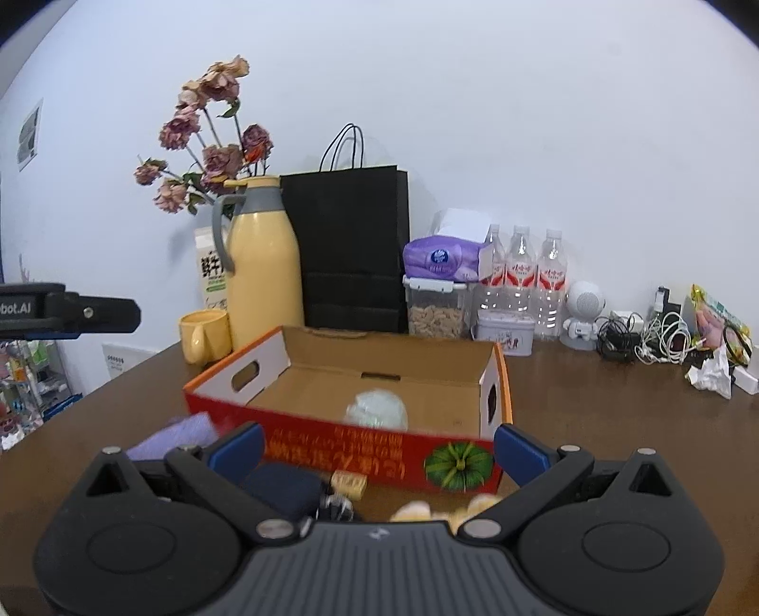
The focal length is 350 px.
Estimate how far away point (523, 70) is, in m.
0.517
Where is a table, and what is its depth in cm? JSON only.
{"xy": [593, 408], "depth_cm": 42.0}
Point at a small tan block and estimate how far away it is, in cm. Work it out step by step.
Pixel: (350, 484)
Endpoints: (330, 482), (366, 488)
Size in pixels = sqrt((366 - 330)^2 + (488 - 482)^2) = 36 px
Real size ≈ 3.2 cm
Depth = focal length * real size / size in pixels = 350 * 3.2 / 36 = 31.1 cm
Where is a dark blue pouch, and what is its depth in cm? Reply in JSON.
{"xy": [282, 488], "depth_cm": 25.6}
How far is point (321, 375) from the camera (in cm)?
52.9
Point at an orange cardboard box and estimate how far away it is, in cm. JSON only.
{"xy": [304, 439], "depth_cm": 31.0}
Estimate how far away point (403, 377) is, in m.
0.514
